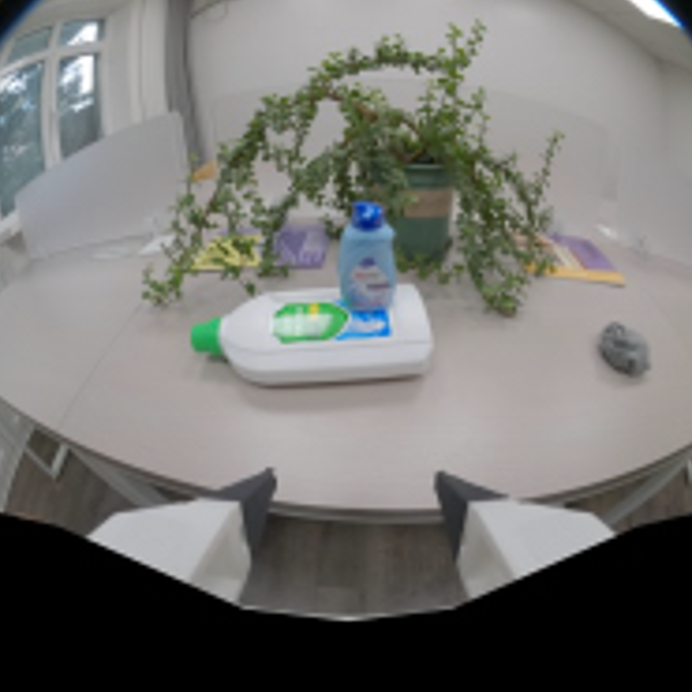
Which has the lower depth value, pixel (316,117) or pixel (200,117)? Answer in JSON.
Answer:
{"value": "pixel (316,117)"}
How far does the camera sit from pixel (577,316) in centimetres? Answer in JSON.
Answer:
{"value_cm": 40.6}
Hey, which is nearer the camera, pixel (349,95) or pixel (547,446)? Answer in JSON.
Answer:
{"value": "pixel (547,446)"}
What's the range from the camera to pixel (420,488) in centimetres? Answer in JSON.
Answer:
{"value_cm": 25.1}
